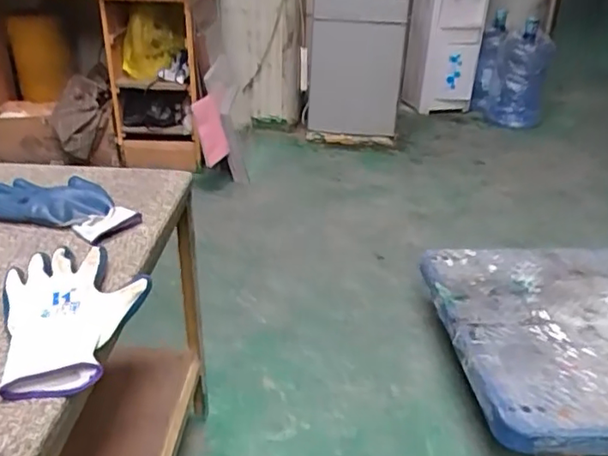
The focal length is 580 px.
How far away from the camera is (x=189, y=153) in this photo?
2097mm

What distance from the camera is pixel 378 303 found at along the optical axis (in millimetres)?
1524

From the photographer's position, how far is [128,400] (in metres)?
0.937

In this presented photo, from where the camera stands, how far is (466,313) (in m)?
1.227

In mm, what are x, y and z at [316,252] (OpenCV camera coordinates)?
(39, 74, 1763)

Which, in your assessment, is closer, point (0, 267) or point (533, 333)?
point (0, 267)

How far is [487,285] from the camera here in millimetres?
1313

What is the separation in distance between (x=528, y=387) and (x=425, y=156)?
172.5 centimetres

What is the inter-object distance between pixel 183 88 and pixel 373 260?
0.903 meters

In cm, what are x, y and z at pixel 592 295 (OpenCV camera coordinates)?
(63.1, 14.7, 128.2)

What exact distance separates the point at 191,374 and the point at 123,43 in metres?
1.368

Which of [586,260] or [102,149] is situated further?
[102,149]

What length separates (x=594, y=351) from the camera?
1129 millimetres

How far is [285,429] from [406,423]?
0.813 feet

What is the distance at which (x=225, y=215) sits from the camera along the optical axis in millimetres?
1720

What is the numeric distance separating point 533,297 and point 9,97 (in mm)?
1988

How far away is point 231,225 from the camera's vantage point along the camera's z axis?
170.3cm

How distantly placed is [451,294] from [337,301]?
39.0cm

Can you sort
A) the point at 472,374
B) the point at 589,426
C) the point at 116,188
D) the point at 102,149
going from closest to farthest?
the point at 116,188, the point at 589,426, the point at 472,374, the point at 102,149

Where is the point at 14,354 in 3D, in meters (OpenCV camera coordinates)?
(-0.267, 0.116, 0.529)

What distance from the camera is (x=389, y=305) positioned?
4.950 ft

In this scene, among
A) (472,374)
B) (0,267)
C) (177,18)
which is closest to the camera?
(0,267)

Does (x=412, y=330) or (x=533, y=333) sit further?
(x=412, y=330)
